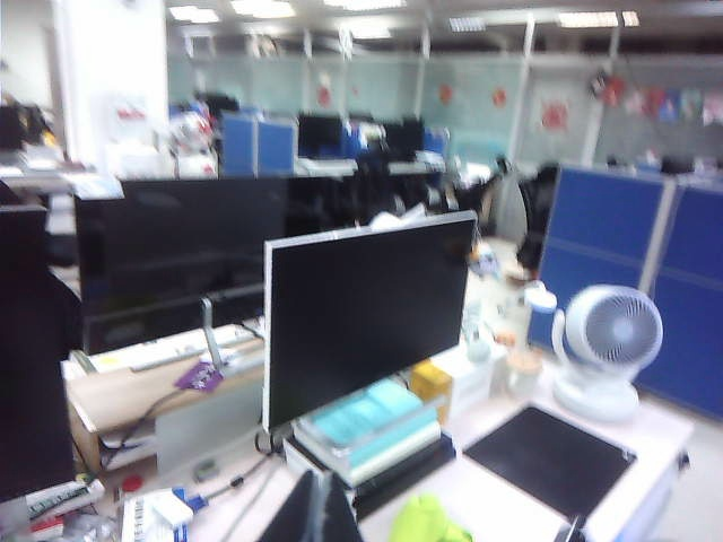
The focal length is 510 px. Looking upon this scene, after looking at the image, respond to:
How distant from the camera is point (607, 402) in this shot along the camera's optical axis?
4.166ft

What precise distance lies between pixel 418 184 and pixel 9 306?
157.93 inches

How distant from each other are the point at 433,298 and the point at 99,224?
25.28 inches

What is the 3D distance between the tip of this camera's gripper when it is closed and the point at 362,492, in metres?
0.90

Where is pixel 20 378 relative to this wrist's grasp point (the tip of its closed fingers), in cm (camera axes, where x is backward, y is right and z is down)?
(-44.6, -35.9, 7.4)

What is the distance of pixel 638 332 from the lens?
4.019ft

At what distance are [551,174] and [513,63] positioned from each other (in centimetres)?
159.7

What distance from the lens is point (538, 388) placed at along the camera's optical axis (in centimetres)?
140.2

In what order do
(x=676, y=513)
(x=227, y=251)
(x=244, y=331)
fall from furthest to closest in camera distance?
(x=676, y=513)
(x=244, y=331)
(x=227, y=251)

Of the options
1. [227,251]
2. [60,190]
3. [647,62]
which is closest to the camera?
[227,251]

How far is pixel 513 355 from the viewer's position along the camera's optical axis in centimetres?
140.1

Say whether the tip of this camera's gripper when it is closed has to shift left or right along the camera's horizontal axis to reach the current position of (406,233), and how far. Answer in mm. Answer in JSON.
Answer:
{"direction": "right", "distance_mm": 74}

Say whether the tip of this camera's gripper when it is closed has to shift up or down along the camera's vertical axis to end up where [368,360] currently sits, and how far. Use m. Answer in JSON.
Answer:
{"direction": "down", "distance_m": 0.130}

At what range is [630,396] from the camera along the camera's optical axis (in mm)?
1304

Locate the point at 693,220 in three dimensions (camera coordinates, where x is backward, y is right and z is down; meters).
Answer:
(-2.560, 1.599, -0.257)

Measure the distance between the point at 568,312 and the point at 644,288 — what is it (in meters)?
1.74

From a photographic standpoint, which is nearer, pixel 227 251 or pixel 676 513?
pixel 227 251

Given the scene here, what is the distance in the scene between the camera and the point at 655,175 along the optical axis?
106.23 inches

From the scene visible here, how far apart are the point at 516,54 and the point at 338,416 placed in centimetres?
433.0

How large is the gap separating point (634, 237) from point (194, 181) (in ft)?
8.07

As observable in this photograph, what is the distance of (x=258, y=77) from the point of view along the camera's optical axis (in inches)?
222.23

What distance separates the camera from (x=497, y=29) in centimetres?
458.5

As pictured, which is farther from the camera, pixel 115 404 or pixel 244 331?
pixel 244 331

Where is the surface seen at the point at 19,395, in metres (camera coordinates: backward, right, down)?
(-0.544, -0.372, 0.131)

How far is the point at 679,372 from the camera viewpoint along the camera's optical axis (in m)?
2.70

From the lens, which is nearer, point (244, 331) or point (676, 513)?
point (244, 331)

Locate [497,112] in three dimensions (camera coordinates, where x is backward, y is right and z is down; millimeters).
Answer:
(-4688, 1153, -1461)
